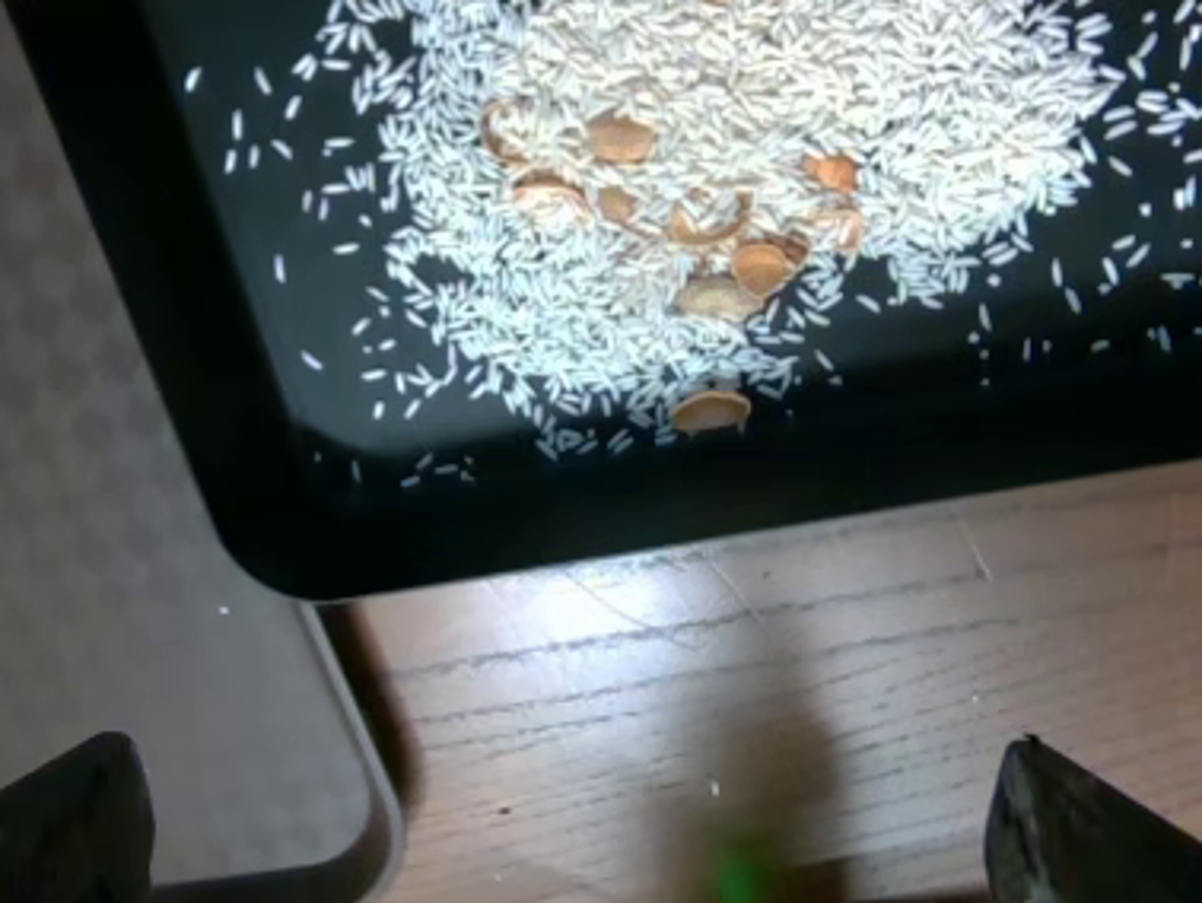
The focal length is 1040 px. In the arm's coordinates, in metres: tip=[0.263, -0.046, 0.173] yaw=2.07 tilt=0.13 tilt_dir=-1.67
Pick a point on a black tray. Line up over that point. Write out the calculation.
Black tray: at (907, 437)
Where the gripper would land: (638, 340)
Offset right in the image ≈ 0.069 m
Offset up in the image ≈ -0.022 m
Image right, in the arm's axes = (cos(yaw), sin(yaw)) = (cos(2.07), sin(2.07)) = (-0.479, 0.878)
Image up, in the arm's axes = (-sin(yaw), cos(yaw)) = (-0.878, -0.479)
Move = offset right × image right + offset up × image up = 0.069 × (-0.479, 0.878) + (-0.022) × (-0.878, -0.479) = (-0.014, 0.071) m
New position = tip + move = (0.263, -0.046) + (-0.014, 0.071) = (0.249, 0.025) m
Distance to move = √((-0.014)² + 0.071²) = 0.072 m
Lined up before the move (within 0.02 m)? 0.072 ≥ 0.02, so no
